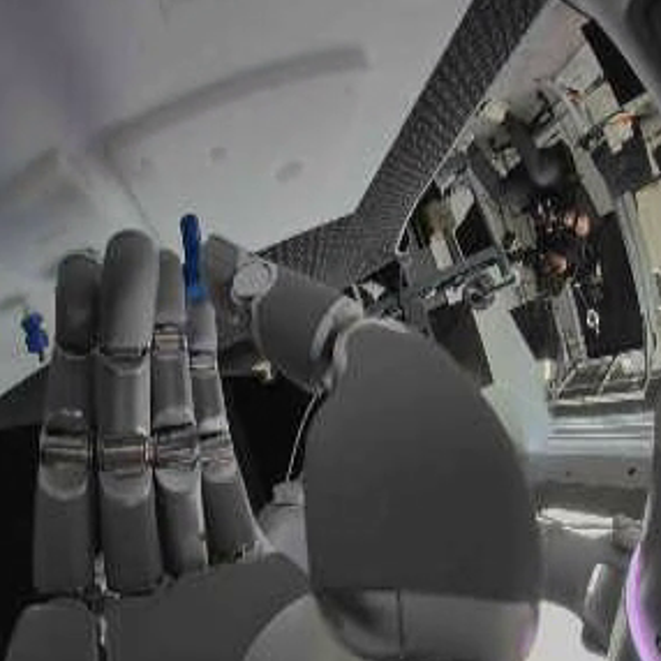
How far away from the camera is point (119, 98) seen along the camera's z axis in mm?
78

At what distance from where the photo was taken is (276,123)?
132 millimetres

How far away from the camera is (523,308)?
3.051 m

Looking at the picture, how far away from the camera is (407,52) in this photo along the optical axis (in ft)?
0.418

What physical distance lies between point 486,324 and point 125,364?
390.0 centimetres

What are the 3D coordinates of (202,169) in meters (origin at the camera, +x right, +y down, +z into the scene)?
(-0.057, -0.062, 0.131)

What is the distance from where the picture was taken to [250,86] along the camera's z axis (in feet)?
0.346

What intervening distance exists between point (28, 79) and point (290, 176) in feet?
0.465

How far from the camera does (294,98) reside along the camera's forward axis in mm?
123

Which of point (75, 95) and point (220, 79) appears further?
point (220, 79)

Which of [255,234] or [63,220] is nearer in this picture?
[63,220]

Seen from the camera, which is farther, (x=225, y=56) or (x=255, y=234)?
(x=255, y=234)

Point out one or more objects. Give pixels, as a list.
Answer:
- slim blue pin (190, 255)

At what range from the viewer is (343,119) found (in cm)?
15.4

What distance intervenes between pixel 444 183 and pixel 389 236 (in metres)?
1.044

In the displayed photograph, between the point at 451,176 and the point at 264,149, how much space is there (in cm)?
136.4

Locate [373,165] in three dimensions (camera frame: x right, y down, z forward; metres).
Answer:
(0.034, -0.097, 0.222)

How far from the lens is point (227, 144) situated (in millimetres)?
126
